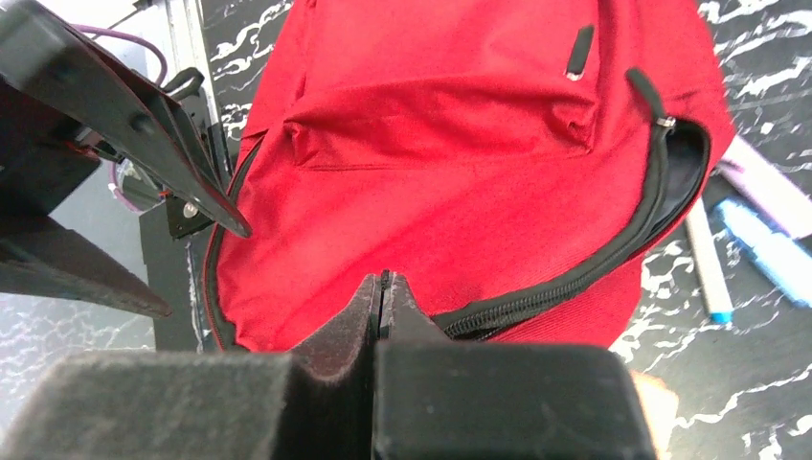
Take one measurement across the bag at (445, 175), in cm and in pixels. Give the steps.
True span ≈ 30.3 cm
Edge pixels: (236, 175), (707, 175)
Apparent span = 707 - 236 = 471 px
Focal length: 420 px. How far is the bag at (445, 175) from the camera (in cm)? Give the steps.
Distance from the camera = focal length * true span / apparent span = 420 * 30.3 / 471 = 27.0 cm
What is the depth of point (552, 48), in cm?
28.8
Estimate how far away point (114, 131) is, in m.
0.155
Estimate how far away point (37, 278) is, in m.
0.167
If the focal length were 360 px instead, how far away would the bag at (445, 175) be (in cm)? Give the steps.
Distance from the camera = focal length * true span / apparent span = 360 * 30.3 / 471 = 23.2 cm
